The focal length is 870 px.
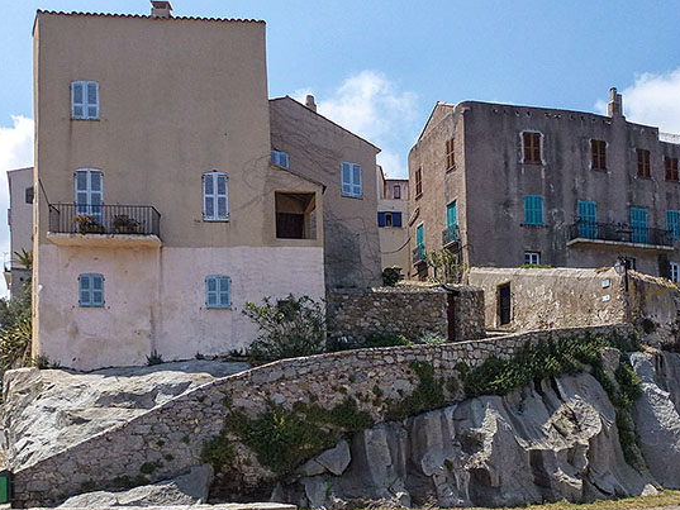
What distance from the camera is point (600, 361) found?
25.7 metres

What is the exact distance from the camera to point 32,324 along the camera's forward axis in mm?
31684

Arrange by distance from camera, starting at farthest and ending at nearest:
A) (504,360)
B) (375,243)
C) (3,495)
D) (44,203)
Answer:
(375,243) > (44,203) > (504,360) > (3,495)

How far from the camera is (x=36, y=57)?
29987mm

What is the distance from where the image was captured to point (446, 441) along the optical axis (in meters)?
21.8

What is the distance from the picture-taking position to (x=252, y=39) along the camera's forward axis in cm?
3051

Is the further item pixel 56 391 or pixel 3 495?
pixel 56 391

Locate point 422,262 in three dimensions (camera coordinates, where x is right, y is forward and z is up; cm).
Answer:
(440, 4649, -41)

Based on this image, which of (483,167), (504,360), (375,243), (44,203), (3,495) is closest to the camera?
(3,495)

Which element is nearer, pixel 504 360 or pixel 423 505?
pixel 423 505

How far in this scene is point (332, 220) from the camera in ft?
113

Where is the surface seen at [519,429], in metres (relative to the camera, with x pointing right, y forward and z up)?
(4.72, 22.60, -4.59)

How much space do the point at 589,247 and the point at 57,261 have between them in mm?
26061

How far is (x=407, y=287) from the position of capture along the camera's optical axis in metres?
31.6

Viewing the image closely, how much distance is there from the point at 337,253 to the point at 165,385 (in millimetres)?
10809

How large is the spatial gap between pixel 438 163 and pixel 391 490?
27025 mm

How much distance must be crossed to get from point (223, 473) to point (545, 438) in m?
8.34

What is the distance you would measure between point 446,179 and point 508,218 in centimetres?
388

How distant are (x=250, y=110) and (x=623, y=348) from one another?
14720mm

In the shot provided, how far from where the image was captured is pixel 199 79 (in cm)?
3003

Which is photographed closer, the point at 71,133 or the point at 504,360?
the point at 504,360

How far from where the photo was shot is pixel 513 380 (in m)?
23.8

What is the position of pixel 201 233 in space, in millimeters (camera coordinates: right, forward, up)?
(-4538, 29239, 707)
